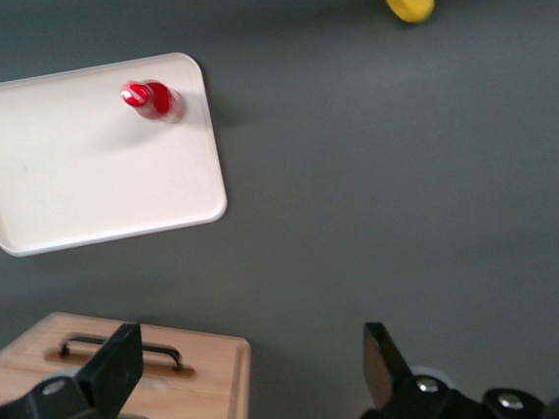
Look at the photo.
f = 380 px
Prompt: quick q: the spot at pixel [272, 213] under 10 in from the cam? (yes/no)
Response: No

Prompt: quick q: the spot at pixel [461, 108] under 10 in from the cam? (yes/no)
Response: No

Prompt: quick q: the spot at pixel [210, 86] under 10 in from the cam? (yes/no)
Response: No

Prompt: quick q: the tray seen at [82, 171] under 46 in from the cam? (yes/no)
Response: Yes

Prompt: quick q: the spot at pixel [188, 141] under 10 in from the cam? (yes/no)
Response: No

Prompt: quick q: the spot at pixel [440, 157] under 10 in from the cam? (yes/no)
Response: No

